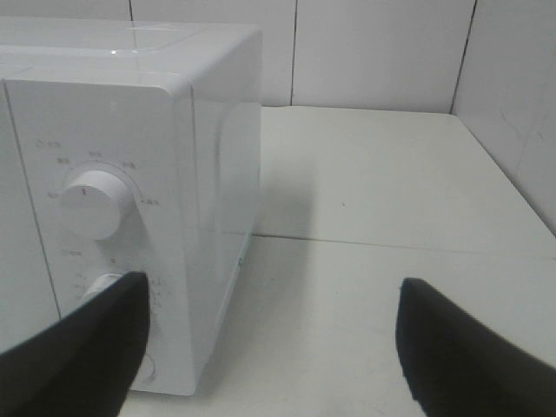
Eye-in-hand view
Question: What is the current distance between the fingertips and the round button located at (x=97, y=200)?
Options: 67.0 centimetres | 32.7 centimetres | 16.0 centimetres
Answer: 16.0 centimetres

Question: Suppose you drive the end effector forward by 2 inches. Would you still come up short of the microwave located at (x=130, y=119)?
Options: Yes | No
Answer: Yes

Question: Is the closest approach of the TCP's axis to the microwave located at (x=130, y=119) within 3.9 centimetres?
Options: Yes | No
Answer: No

